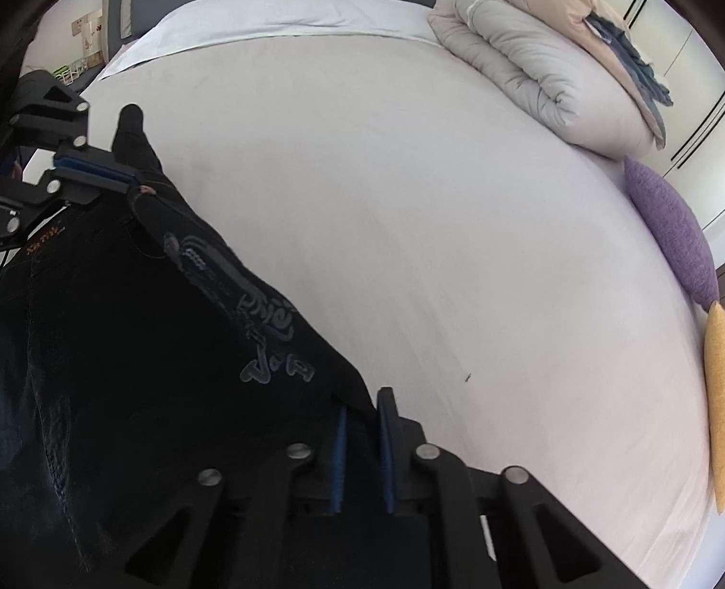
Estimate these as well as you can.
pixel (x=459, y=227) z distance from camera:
226 mm
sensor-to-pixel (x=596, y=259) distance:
252 mm
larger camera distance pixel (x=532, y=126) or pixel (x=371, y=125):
pixel (x=532, y=126)
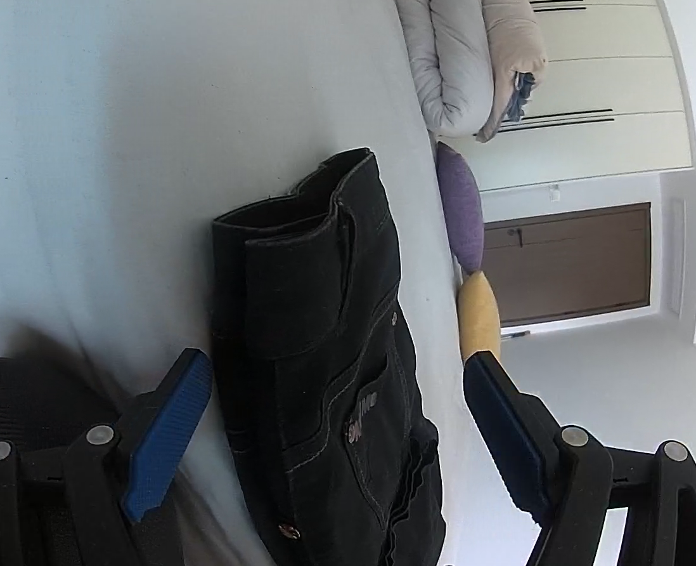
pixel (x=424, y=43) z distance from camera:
1167 mm
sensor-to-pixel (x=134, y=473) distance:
63 mm
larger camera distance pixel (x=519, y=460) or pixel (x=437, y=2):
pixel (x=437, y=2)
